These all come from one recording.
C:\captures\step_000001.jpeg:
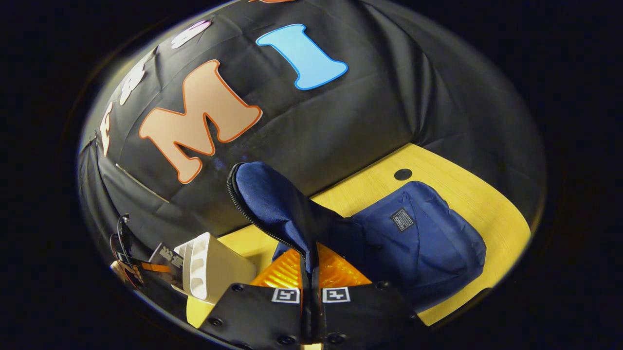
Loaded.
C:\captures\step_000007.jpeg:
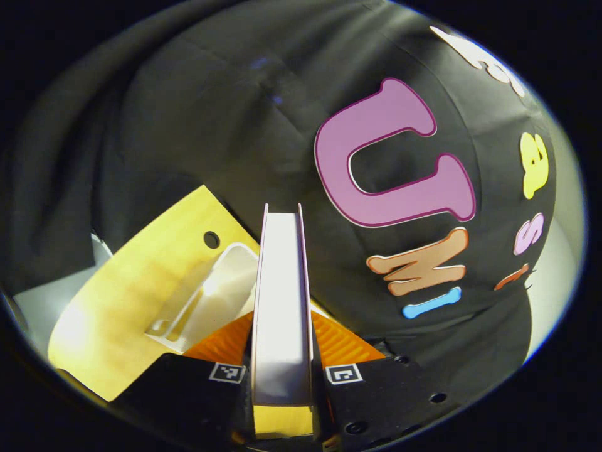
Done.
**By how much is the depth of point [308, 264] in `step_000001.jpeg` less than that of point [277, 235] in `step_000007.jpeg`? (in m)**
0.050 meters.

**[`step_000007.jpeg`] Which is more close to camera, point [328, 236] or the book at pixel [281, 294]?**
The book at pixel [281, 294].

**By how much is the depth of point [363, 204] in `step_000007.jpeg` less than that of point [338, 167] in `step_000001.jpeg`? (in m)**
0.166 meters.

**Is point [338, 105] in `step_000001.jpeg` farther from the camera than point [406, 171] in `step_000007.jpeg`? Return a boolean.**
True

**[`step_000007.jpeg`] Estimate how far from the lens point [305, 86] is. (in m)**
0.223 meters.

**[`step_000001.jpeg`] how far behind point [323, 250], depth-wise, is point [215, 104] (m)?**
0.192 meters.

